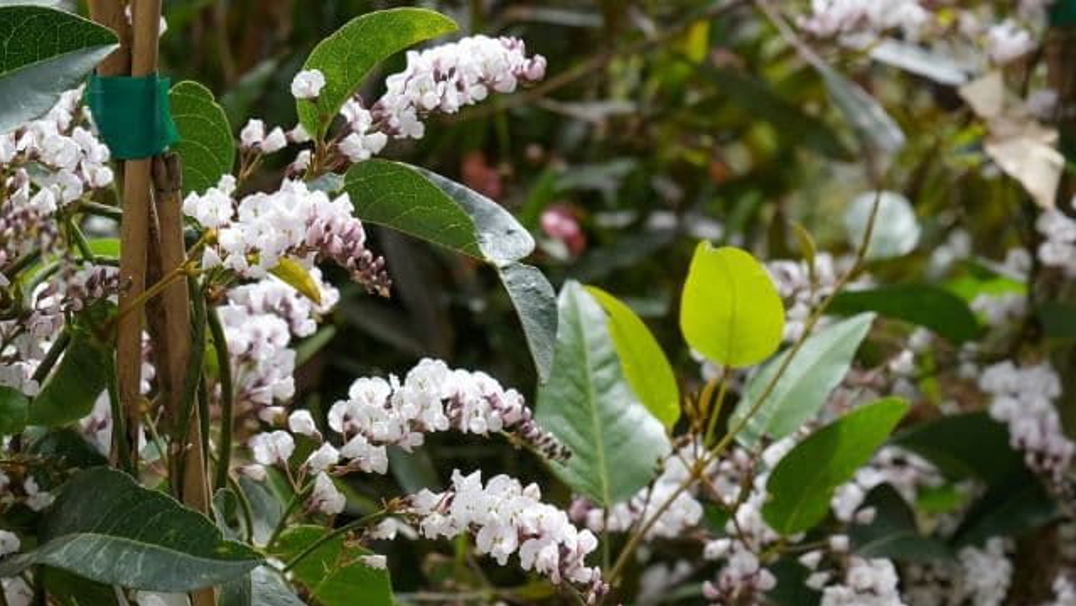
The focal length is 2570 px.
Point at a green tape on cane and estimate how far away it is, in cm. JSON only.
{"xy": [132, 113], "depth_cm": 80.1}
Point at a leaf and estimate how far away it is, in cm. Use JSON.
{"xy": [130, 537], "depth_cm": 77.2}
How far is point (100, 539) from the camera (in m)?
0.78
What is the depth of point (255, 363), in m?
0.92
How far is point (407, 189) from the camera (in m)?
0.83
